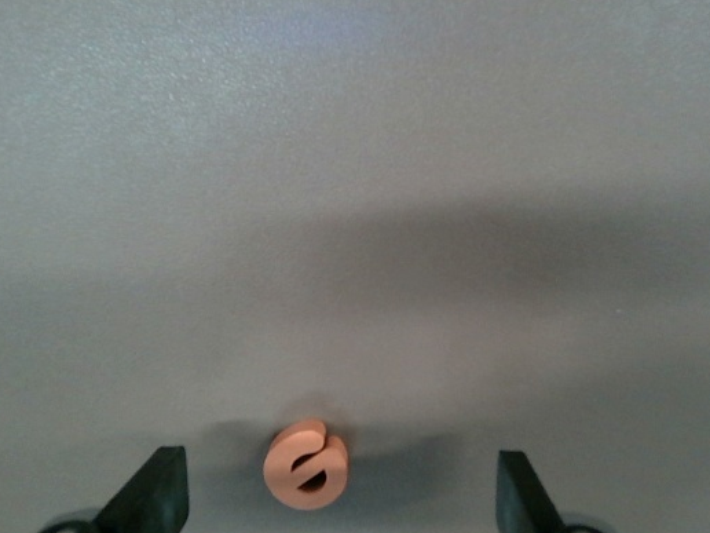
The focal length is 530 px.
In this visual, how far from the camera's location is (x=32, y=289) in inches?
6.45

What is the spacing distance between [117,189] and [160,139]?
0.064 feet

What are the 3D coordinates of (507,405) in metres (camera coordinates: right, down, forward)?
(0.047, 0.043, 0.163)

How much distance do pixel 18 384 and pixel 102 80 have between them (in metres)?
0.097

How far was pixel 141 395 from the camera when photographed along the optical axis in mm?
169

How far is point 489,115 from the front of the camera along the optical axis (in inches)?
5.74

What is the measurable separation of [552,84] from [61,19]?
135 mm

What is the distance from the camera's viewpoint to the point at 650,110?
0.143 metres

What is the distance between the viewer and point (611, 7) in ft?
0.454

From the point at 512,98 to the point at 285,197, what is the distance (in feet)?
0.227

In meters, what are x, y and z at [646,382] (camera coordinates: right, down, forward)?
(0.090, 0.036, 0.159)

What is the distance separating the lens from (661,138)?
14.4cm

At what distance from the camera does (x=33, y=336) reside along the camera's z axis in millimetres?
167

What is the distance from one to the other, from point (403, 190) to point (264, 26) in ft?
0.190

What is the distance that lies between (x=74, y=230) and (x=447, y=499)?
0.142 metres

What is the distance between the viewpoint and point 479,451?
16.6 cm

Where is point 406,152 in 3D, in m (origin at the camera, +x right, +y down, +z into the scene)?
(0.015, -0.032, 0.149)

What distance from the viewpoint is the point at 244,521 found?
0.176 metres
